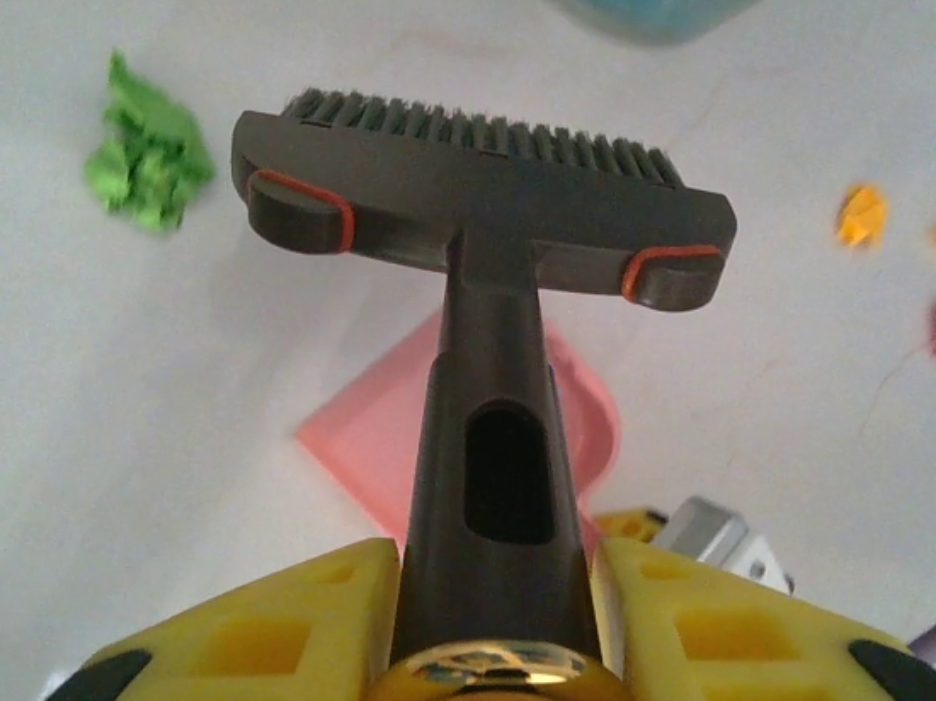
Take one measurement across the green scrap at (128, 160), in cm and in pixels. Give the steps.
Real size ~ 5.6 cm
Endpoints: (97, 198), (176, 103)
Apparent size = sqrt((176 - 97)**2 + (198 - 103)**2) = 124 px
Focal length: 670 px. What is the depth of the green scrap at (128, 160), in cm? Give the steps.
Distance from the camera = focal length * real size / apparent size = 670 * 5.6 / 124 = 30.3 cm
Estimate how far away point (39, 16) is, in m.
0.30
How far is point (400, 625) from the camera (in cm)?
7.7
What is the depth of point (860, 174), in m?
0.52
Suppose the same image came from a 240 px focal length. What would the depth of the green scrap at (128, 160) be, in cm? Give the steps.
Distance from the camera = focal length * real size / apparent size = 240 * 5.6 / 124 = 10.8 cm
